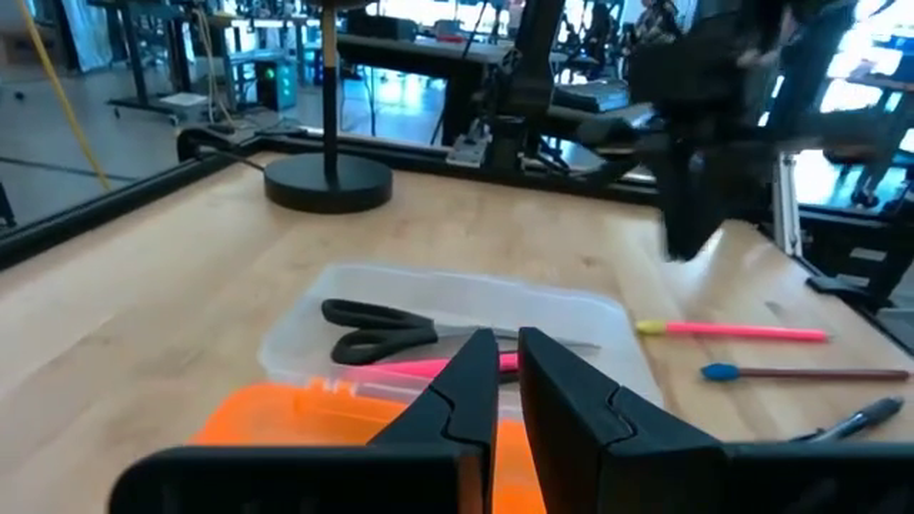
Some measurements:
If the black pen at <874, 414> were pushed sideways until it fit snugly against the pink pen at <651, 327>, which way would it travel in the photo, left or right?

Left

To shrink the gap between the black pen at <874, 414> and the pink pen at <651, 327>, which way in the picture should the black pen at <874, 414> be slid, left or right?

Left

